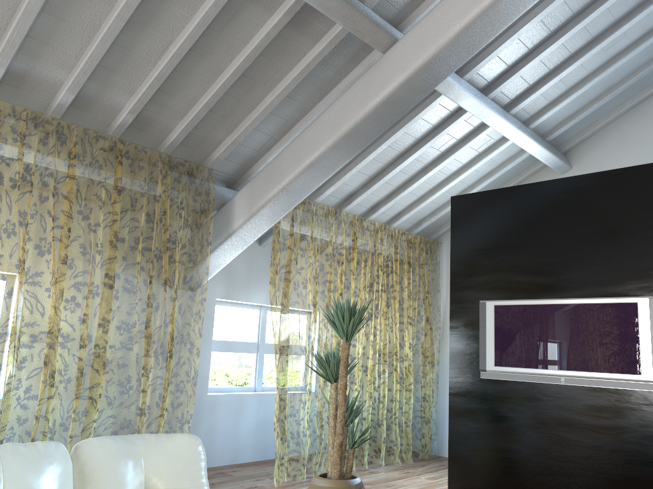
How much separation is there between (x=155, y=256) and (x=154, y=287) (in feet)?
1.73

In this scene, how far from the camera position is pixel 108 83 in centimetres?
380

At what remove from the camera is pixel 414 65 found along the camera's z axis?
3686 mm

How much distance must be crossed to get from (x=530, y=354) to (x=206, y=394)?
299 centimetres

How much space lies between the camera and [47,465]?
1.81 meters

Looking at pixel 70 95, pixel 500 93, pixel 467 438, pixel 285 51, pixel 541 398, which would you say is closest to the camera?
pixel 70 95

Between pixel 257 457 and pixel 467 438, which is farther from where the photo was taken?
pixel 257 457

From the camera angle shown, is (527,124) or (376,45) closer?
(376,45)

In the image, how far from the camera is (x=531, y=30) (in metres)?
4.52

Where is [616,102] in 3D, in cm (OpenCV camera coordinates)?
(298, -145, 579)

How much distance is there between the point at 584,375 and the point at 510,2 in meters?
2.63

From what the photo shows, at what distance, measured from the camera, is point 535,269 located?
455 centimetres

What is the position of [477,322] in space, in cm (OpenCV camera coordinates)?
(128, 67, 481)

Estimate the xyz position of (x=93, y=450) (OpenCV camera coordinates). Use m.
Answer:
(-0.81, 0.71, 1.96)

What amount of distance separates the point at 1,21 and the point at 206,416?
371cm

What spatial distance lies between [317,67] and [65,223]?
10.8 m

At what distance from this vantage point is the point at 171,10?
347cm

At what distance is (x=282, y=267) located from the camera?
11.5m

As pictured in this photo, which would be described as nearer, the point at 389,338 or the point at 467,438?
the point at 467,438

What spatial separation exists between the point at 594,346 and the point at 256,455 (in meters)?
3.47

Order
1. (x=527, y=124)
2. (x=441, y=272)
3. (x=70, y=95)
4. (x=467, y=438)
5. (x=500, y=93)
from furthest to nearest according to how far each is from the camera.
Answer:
(x=441, y=272), (x=527, y=124), (x=500, y=93), (x=467, y=438), (x=70, y=95)

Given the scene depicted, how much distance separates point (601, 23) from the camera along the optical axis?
4.68 meters

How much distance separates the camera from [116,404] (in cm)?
888
